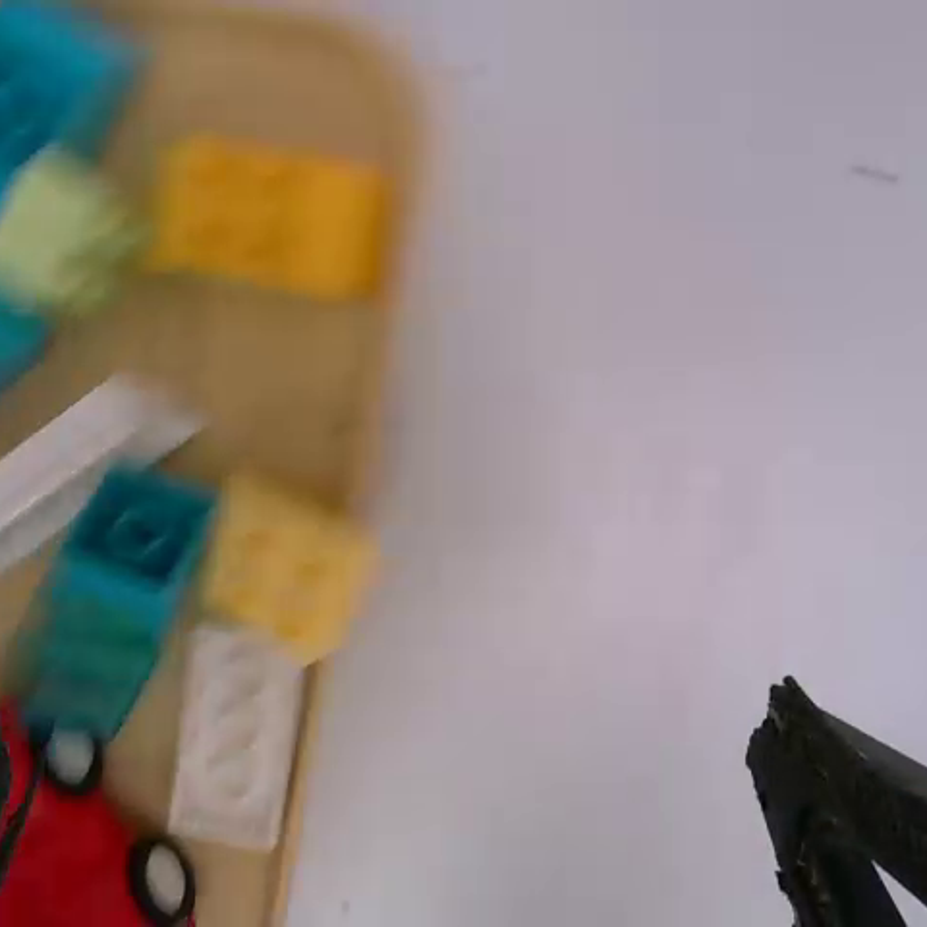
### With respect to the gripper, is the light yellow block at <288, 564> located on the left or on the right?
Left

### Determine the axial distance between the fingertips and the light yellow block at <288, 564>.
9.3 cm

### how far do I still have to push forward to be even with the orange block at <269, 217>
12.9 cm

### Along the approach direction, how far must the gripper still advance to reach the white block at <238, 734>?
9.2 cm

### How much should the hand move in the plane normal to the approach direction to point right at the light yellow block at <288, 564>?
Left: 2.0 cm, down: 3.4 cm

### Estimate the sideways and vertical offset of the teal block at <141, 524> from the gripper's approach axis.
Left: 6.1 cm, down: 3.0 cm

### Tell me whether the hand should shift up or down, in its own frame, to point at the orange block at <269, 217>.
Up

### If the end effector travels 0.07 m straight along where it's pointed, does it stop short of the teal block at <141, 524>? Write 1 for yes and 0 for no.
1

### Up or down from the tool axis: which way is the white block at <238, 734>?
Down

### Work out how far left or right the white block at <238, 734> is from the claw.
Left: 3.7 cm

